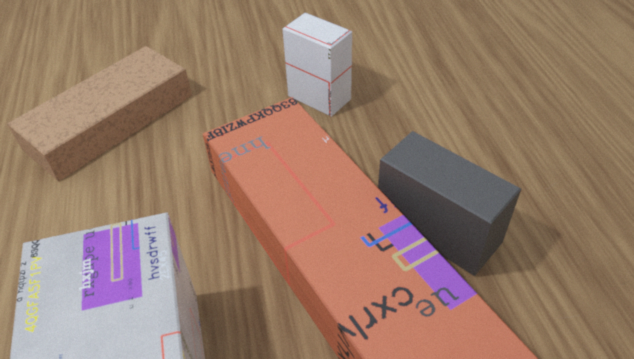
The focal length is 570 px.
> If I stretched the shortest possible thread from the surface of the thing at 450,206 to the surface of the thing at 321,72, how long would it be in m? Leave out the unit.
0.07
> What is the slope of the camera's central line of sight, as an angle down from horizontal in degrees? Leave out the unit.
47
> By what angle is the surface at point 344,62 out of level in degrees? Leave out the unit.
90
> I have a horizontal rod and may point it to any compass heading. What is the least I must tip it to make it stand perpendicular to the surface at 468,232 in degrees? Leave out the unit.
0
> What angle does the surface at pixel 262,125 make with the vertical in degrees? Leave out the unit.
90
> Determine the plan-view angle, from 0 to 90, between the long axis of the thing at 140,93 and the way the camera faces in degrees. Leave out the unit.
43
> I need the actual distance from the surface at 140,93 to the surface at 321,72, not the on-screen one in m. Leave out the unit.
0.11
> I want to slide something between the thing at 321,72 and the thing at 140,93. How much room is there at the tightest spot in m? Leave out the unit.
0.06
